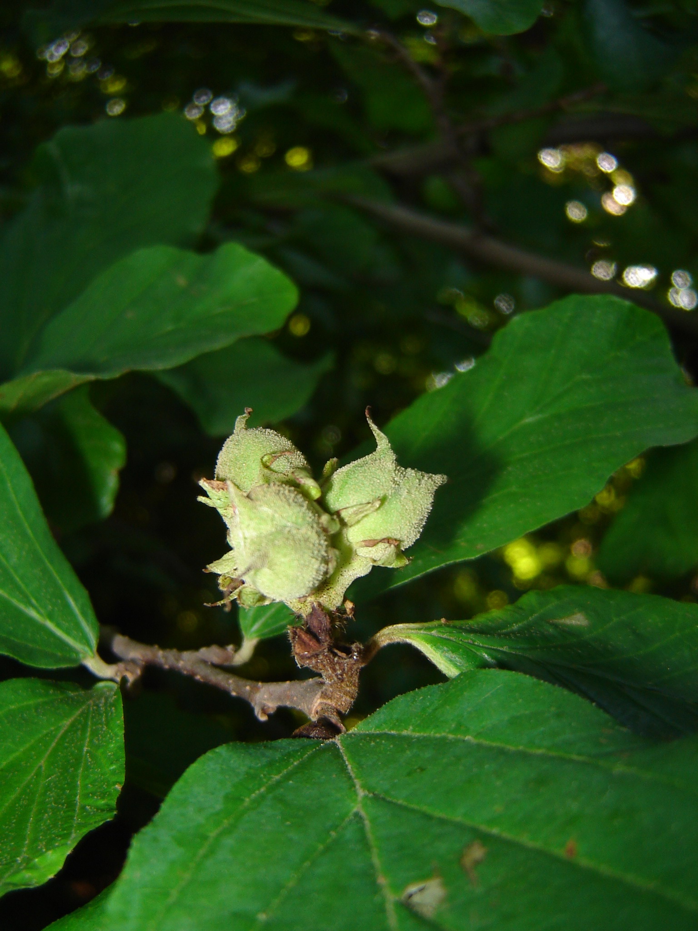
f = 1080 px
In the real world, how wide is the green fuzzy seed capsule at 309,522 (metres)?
0.02 m
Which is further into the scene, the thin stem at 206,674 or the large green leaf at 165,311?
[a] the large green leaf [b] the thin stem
[a] the large green leaf
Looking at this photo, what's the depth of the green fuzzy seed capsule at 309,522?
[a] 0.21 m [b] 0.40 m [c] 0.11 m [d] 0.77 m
[c] 0.11 m
